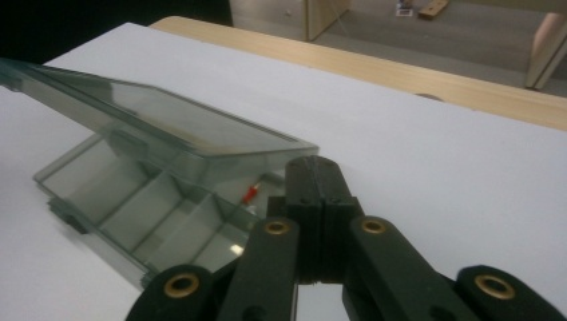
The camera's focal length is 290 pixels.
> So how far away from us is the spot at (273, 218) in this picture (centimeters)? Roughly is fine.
7 cm
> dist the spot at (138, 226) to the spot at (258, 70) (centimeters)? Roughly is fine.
26 cm
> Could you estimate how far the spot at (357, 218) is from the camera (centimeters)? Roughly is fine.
7 cm
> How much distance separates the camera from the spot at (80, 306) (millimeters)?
209 mm
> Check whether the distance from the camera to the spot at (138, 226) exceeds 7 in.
Yes
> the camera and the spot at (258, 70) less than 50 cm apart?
Yes
